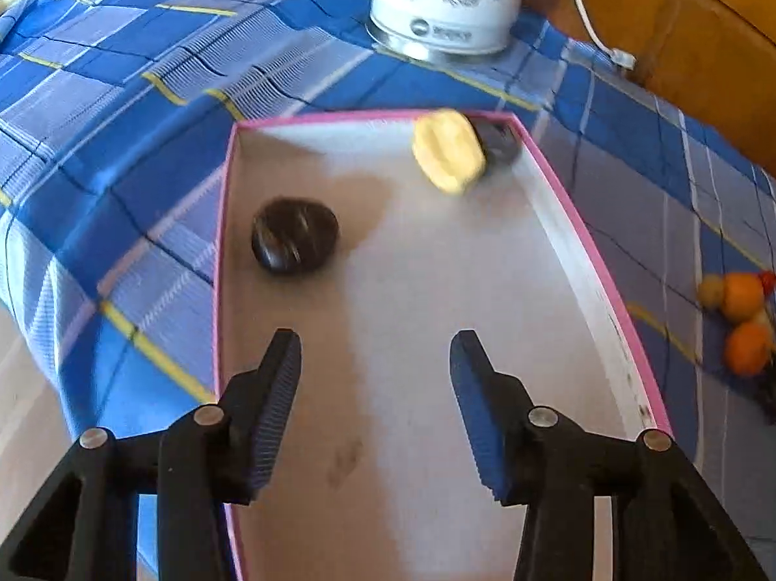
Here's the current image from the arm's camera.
What's the distance from my viewpoint to the pink-rimmed tray at (585, 236)?
Answer: 7.8 inches
Estimate how far from the lens the dark round fruit at (296, 236) is.
Answer: 7.3 inches
Judging by the image, how wide do you think the dark round fruit at (296, 236) is?
Answer: 1.7 inches
